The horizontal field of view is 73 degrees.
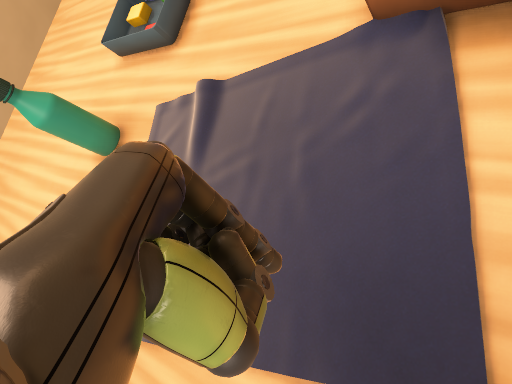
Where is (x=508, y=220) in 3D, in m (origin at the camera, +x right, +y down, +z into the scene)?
(0.177, 0.020, 0.242)

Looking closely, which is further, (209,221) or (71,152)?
(71,152)

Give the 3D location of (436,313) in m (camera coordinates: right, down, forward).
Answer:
(0.129, 0.087, 0.246)

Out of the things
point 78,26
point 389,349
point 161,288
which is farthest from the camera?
point 78,26

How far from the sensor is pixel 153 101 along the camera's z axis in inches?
22.38

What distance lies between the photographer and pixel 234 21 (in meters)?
0.51

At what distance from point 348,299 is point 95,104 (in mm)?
631

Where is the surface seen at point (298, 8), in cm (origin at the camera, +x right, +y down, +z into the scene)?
(5.4, -23.2, 43.5)

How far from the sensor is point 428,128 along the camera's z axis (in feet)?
0.95

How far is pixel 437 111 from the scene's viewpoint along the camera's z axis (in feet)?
0.95

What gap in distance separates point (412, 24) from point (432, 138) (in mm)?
120

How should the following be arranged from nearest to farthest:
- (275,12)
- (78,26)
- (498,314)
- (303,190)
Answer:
(498,314) < (303,190) < (275,12) < (78,26)

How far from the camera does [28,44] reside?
6.440ft

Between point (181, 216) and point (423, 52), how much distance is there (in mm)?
274

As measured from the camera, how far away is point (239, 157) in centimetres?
40.8

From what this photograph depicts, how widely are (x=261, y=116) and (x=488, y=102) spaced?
0.22 m

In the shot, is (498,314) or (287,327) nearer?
(498,314)

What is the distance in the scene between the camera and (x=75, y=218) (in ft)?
0.29

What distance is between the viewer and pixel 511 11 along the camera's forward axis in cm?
28.5

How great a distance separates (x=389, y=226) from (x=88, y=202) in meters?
0.24

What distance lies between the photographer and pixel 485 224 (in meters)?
0.25

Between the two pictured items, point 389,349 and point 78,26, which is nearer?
point 389,349

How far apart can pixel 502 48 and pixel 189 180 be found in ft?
0.94
